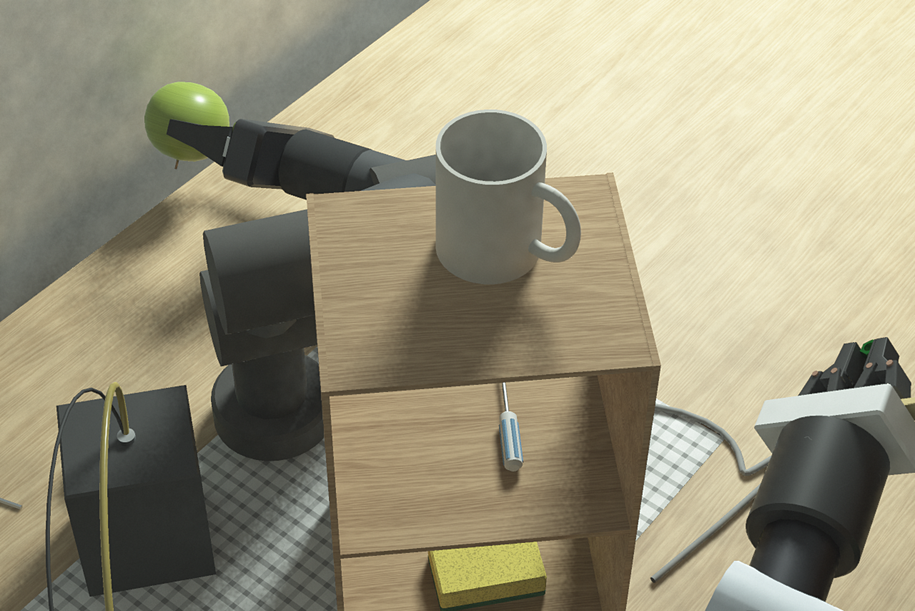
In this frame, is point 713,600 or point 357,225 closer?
point 713,600

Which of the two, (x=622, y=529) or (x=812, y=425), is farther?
(x=622, y=529)

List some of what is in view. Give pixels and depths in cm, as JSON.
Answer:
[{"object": "sponge", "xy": [487, 575], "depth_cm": 147.3}, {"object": "screwdriver", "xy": [510, 437], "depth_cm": 135.1}]

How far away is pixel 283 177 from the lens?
1689 millimetres

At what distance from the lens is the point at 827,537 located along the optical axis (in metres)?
1.091

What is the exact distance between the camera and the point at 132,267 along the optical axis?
175.4cm

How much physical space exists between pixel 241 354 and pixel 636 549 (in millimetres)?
380

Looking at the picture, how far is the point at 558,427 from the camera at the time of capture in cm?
137.7

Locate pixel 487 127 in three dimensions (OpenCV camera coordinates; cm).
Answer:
(2.0, -12.2, 121.2)

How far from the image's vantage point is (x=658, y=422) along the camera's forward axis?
162.6 cm

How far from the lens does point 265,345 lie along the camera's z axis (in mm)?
1491

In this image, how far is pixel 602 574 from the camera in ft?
4.810

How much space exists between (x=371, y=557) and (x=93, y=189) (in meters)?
0.539

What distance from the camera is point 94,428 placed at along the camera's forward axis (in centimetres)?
143.6

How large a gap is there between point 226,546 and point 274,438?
4.10 inches

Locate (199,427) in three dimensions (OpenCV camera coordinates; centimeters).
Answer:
(-23.6, 11.1, 161.9)

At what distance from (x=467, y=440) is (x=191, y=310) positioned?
449 mm

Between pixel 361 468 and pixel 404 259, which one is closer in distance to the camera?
pixel 404 259
